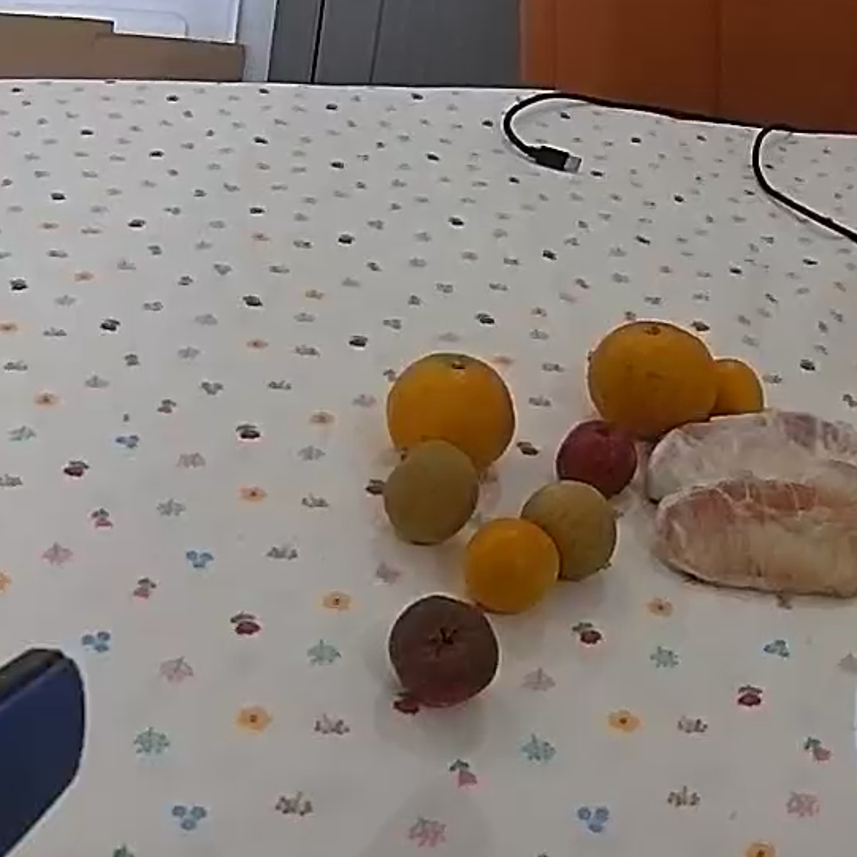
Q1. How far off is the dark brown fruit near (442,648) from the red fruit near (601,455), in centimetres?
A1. about 11.1 centimetres

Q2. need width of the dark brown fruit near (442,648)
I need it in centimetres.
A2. about 2.6 centimetres

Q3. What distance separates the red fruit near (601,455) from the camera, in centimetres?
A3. about 36.6 centimetres

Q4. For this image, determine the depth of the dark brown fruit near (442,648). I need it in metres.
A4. about 0.273 metres

